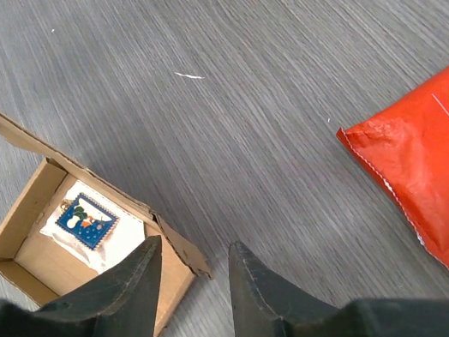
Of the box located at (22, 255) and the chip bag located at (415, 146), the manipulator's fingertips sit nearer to the chip bag.
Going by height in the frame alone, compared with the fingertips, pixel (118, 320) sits lower.
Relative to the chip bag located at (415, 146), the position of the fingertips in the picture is lower.
